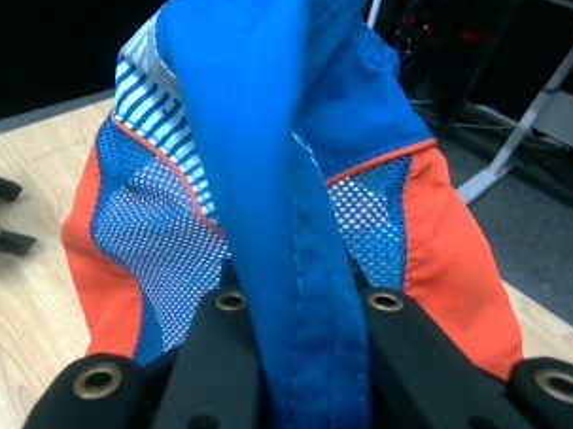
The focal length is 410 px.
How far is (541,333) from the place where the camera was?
18.76 inches

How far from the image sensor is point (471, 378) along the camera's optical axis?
5.8cm

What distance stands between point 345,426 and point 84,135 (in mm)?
621

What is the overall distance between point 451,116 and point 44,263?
1788mm

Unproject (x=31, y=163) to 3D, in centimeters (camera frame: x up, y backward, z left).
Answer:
(7.0, -52.4, 34.6)

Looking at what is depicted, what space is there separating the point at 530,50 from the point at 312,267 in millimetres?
1967

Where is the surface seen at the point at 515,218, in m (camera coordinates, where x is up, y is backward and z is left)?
(-0.014, -1.549, -0.808)

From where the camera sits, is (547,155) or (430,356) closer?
(430,356)

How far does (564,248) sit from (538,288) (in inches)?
10.03

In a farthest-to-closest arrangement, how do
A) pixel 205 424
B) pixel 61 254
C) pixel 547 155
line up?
1. pixel 547 155
2. pixel 61 254
3. pixel 205 424

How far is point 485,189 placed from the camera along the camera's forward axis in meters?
1.623

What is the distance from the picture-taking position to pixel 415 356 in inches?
2.49

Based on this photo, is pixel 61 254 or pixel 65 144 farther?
pixel 65 144

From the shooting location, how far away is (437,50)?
1.857 meters

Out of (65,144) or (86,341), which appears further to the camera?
(65,144)

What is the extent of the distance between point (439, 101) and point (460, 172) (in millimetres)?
378

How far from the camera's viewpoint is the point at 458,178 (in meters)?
1.707

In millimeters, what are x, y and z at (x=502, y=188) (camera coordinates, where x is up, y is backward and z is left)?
(101, -1663, -818)

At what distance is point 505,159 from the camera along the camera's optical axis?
5.466 feet

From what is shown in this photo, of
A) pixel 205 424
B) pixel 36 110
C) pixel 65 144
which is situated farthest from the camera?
pixel 36 110

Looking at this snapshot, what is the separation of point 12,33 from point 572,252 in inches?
79.68

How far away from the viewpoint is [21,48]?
4.416ft

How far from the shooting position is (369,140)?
12.4 cm
